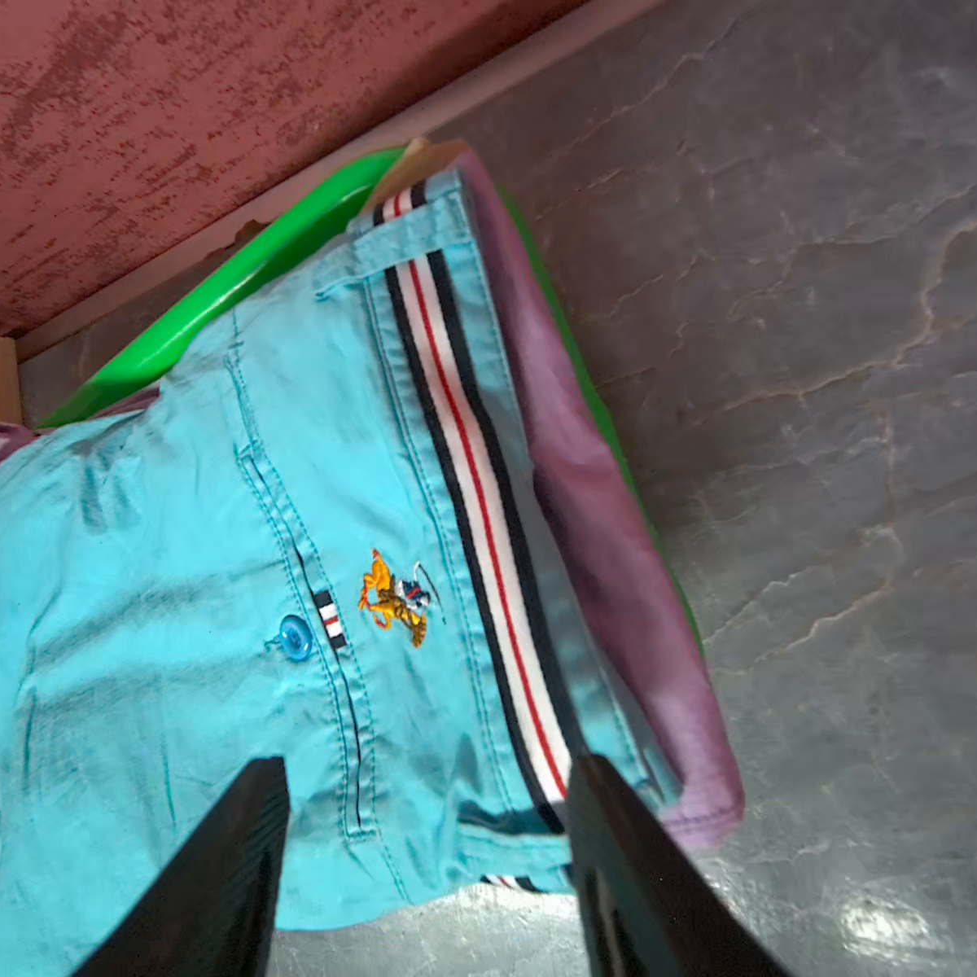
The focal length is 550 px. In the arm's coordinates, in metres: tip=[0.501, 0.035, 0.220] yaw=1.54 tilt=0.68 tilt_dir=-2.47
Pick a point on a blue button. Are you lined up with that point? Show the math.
Blue button: at (295, 636)
Spot straight below the gripper: (535, 681)
Gap right in the picture ≈ -0.097 m
Gap up in the picture ≈ 0.000 m
Picture right, in the arm's axes = (cos(yaw), sin(yaw)) = (cos(1.54), sin(1.54)) = (0.031, 1.000)
Picture up, in the arm's axes = (-sin(yaw), cos(yaw)) = (-1.000, 0.031)
Move = gap right · picture right + gap up · picture up = -0.097 · (0.031, 1.000) + 0.000 · (-1.000, 0.031) = (-0.003, -0.097) m
Target = tip + move = (0.501, 0.035) + (-0.003, -0.097) = (0.498, -0.062) m
Length of the move = √((-0.003)² + (-0.097)²) = 0.097 m
Lined up (within 0.02 m)? 0.097 ≥ 0.02, so no
